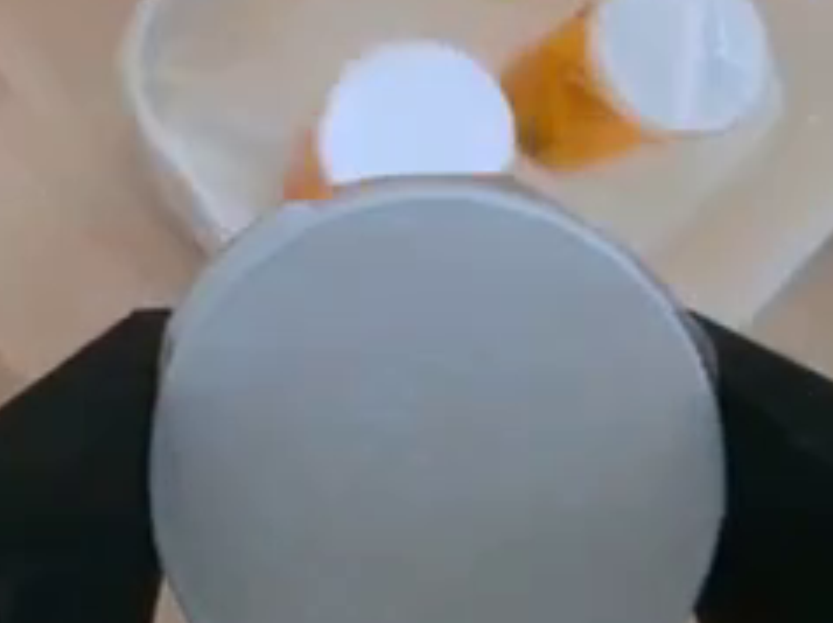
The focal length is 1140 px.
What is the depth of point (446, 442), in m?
0.09
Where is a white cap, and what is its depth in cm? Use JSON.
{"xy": [435, 456], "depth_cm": 8.7}
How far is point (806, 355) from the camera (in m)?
0.34
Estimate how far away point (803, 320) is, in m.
0.34
